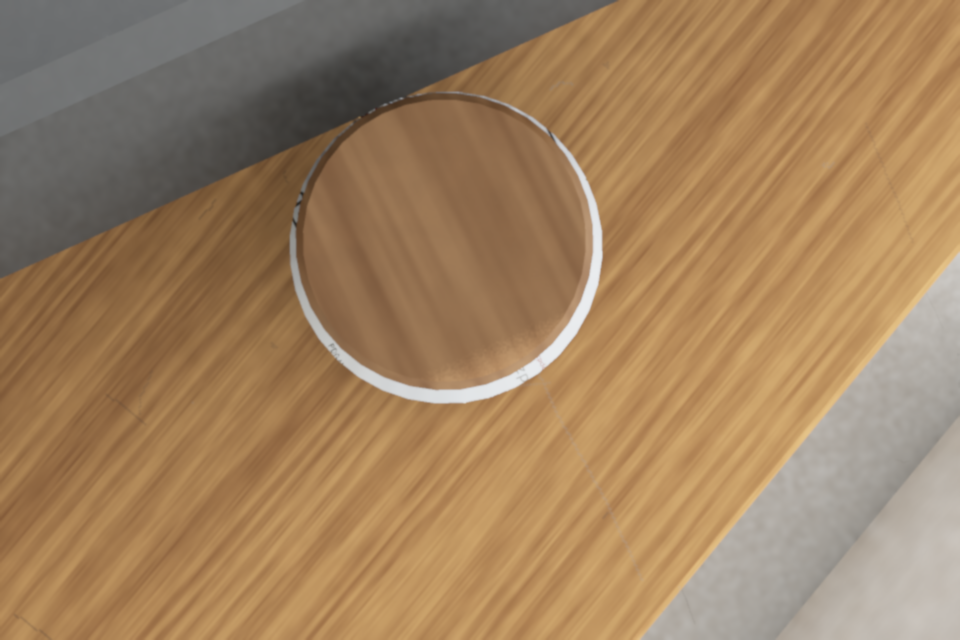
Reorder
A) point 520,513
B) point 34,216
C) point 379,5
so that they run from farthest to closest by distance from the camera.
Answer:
point 520,513 → point 34,216 → point 379,5

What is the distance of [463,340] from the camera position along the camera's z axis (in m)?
0.466

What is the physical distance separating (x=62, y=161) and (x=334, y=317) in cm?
7.3

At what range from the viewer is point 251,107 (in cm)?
49.2

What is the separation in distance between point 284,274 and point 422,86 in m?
0.069

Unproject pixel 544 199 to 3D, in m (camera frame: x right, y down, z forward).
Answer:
(0.015, -0.029, 0.467)

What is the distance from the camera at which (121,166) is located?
49.2 centimetres

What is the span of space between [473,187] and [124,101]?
88 millimetres

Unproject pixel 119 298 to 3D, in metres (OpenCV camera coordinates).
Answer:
(-0.106, -0.006, 0.575)

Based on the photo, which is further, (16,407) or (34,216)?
(16,407)

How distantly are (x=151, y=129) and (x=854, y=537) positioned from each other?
83.5cm

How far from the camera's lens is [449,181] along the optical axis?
0.467 meters

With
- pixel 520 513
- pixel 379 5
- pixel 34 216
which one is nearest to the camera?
pixel 379 5

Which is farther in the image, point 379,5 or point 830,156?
point 830,156

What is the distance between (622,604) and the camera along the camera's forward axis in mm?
571

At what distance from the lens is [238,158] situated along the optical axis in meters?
0.554

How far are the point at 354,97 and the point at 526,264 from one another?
0.101 metres

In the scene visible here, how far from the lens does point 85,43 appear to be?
0.575m

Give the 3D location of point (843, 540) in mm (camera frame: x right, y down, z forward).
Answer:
(227, 137, 1217)

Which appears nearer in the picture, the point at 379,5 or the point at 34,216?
the point at 379,5

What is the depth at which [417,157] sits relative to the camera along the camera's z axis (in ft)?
1.534

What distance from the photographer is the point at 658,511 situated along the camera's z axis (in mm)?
573

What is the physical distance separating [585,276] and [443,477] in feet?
0.411
